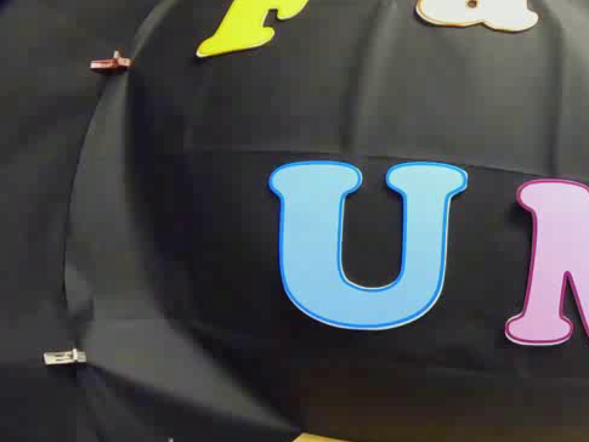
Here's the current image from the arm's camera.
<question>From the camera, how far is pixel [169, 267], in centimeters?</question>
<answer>Pixel [169, 267] sits about 80.4 cm away.</answer>
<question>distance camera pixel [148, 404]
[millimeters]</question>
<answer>Depth: 698 mm.</answer>
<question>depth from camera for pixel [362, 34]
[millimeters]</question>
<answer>Close to 611 mm.</answer>
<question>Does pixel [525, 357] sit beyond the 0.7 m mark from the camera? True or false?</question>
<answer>false</answer>
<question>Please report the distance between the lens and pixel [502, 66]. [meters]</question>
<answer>Approximately 0.508 m.</answer>
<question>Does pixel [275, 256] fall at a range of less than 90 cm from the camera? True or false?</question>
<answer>true</answer>
